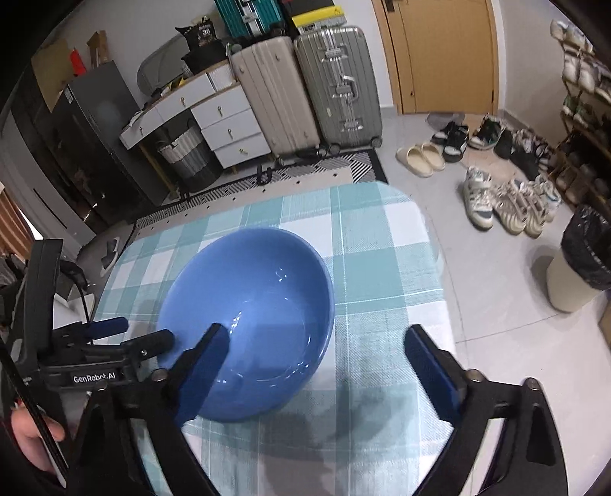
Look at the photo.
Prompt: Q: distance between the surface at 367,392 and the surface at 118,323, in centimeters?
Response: About 28.0 centimeters

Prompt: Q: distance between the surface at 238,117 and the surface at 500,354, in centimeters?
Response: About 152.0 centimeters

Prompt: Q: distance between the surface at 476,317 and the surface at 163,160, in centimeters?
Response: About 201.4 centimeters

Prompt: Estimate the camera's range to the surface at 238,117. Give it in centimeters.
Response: About 103.7 centimeters

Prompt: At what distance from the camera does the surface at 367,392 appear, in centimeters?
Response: About 18.2 centimeters

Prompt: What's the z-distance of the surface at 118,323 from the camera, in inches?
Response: About 7.7 inches

